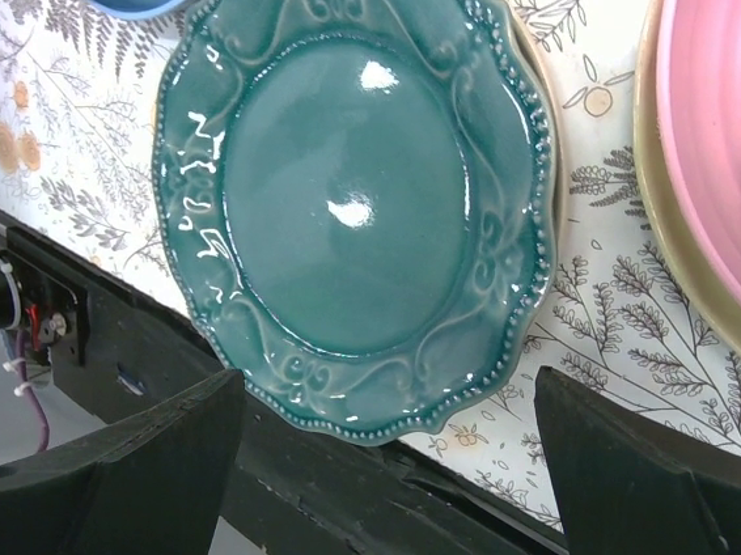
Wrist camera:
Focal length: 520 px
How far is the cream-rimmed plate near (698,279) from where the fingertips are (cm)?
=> 9.8
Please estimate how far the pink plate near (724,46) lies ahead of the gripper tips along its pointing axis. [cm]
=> 6.1
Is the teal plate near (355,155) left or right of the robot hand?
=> left
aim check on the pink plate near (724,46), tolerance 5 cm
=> No
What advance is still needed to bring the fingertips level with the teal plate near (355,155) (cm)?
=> 10.3
